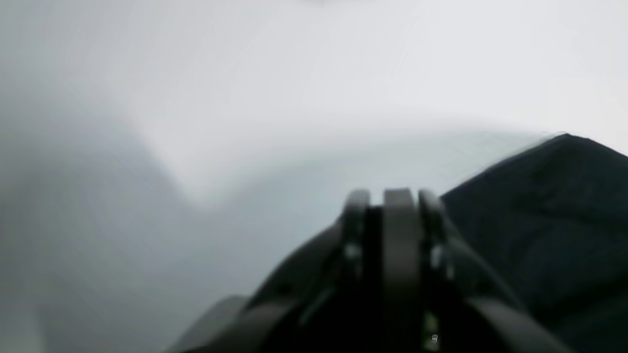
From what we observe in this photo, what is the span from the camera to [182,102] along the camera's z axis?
23.5 centimetres

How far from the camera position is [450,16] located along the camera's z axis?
25.1 centimetres

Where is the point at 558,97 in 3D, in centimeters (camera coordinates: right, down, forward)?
(13.4, -4.4, 23.9)

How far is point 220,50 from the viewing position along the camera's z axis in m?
0.24

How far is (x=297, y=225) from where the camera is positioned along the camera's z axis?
0.22m

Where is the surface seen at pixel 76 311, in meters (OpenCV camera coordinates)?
(-0.098, 0.058, 0.205)

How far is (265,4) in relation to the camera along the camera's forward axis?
251 millimetres

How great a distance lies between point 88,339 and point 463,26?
23.6 centimetres

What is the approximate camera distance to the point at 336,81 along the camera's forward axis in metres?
0.24

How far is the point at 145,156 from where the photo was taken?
22.6 centimetres

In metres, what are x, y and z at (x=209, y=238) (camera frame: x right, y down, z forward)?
(-0.046, 0.029, 0.215)

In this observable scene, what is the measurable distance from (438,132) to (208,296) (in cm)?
13.5

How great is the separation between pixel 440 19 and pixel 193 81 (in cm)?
13.3

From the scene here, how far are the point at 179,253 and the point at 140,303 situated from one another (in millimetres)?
26

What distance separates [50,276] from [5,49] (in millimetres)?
110

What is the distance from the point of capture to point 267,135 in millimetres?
230

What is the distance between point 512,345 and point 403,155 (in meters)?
0.17

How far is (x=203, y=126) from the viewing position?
0.23 meters
